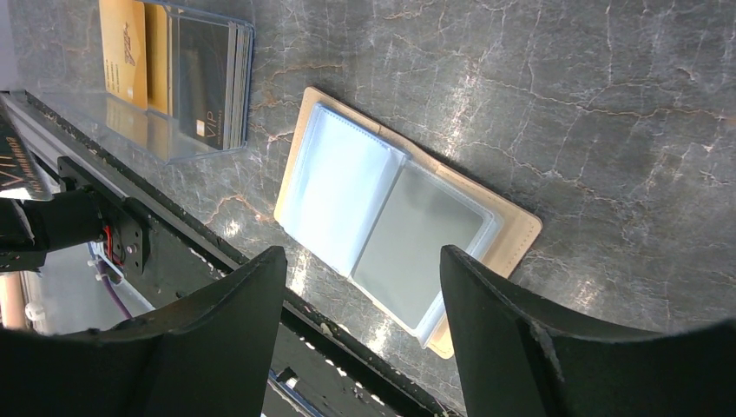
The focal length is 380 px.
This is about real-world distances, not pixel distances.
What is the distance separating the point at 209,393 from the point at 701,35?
0.637 ft

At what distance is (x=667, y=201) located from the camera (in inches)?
6.00

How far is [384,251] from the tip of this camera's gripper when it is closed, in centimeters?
7.6

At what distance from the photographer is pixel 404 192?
208 mm

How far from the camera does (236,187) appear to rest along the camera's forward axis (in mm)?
305

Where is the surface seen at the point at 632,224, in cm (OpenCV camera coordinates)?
(11.5, 0.6, 16.1)

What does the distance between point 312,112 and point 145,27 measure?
18.2 cm

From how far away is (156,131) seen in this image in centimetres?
31.7

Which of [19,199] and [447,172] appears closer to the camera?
[447,172]

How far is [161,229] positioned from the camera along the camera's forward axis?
15.22 inches

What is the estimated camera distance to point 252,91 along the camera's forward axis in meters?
0.270

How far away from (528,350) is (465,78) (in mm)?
149

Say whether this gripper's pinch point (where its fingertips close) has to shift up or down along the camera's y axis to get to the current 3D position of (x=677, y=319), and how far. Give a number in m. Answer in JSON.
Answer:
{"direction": "down", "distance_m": 0.030}

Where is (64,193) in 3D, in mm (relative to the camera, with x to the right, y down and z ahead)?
(-337, -19, 415)

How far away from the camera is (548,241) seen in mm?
182

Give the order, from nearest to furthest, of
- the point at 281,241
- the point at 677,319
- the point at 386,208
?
the point at 677,319, the point at 386,208, the point at 281,241

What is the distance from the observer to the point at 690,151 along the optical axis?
14.5cm

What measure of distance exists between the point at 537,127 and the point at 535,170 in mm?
20

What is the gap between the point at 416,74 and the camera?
19.9 cm

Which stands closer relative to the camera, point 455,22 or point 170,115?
point 455,22

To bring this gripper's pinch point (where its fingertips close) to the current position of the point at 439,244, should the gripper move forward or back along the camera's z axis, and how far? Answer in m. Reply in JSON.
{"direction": "forward", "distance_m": 0.052}

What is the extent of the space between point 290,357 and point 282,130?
0.190 metres

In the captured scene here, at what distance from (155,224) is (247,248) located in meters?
0.141

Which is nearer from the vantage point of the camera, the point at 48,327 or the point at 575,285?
the point at 575,285

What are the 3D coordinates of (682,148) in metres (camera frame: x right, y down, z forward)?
(0.124, -0.024, 0.146)

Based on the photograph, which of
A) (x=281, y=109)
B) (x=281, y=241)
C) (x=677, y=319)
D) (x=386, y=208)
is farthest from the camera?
(x=281, y=241)

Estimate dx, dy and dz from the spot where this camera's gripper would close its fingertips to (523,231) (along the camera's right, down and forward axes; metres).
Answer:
(0.078, -0.007, 0.033)
